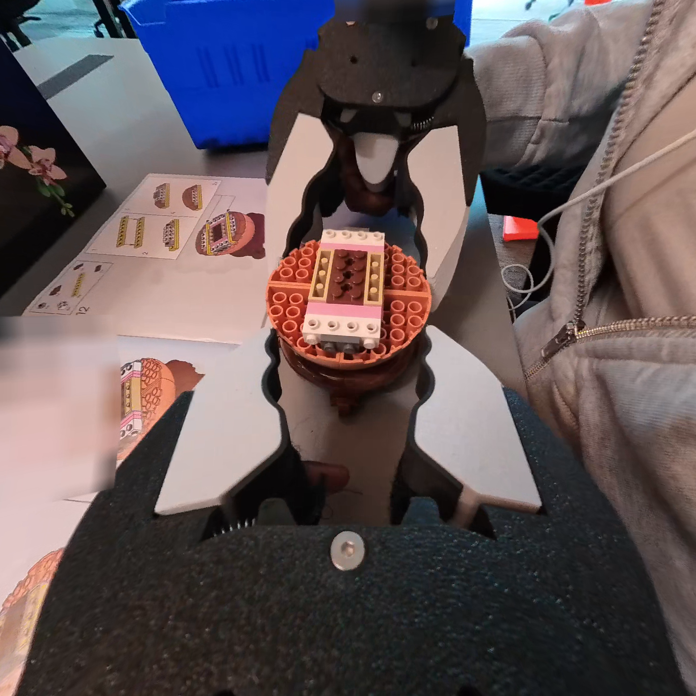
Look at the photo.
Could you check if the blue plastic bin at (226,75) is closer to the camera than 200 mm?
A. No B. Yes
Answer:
A
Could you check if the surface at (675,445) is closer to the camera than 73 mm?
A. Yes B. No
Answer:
B
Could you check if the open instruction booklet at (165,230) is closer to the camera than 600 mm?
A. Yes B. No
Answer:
A
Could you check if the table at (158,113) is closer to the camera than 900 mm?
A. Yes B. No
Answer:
A
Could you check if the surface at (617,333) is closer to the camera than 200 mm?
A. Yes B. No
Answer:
A
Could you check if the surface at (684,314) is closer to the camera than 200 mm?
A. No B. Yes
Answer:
B
